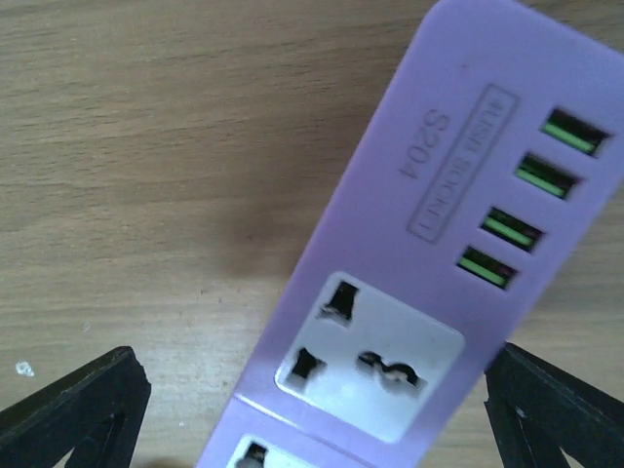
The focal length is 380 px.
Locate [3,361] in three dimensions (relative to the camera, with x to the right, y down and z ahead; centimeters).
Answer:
(-11.5, 4.7, 14.0)

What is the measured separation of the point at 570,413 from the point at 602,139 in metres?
0.052

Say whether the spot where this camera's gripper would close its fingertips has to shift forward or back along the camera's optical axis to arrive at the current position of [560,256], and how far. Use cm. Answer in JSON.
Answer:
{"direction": "back", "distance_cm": 1.7}

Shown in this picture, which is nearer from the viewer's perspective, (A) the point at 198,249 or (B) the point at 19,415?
(B) the point at 19,415

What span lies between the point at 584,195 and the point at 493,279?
2.4 centimetres

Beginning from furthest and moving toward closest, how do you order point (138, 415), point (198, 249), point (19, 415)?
1. point (198, 249)
2. point (138, 415)
3. point (19, 415)

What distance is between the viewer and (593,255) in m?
0.106

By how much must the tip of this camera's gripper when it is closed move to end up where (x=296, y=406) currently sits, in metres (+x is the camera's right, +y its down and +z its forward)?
(-0.005, 0.009, -0.003)

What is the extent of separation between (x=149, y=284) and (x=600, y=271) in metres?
0.136

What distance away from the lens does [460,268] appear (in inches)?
3.21

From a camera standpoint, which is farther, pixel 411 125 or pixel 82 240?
pixel 82 240

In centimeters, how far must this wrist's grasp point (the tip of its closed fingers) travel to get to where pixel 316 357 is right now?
0.7

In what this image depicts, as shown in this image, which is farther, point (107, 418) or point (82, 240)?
point (82, 240)

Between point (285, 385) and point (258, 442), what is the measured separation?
18 mm

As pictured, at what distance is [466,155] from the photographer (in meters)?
0.077

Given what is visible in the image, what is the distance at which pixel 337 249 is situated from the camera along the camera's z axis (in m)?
0.084

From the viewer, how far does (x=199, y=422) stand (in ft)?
0.441

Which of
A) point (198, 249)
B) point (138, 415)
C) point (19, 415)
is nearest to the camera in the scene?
point (19, 415)

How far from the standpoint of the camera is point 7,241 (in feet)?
0.422

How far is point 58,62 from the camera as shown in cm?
11.3

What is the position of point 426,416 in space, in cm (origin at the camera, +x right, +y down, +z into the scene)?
(2.7, 4.3, 9.0)

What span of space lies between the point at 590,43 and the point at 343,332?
0.247 ft

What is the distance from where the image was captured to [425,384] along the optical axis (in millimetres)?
88

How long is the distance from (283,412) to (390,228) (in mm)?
53

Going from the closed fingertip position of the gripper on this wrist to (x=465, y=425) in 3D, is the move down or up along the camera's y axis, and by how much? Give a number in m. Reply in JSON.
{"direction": "down", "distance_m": 0.029}

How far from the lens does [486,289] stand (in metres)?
0.082

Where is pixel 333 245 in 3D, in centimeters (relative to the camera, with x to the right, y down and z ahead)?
(0.4, 0.2, 8.4)
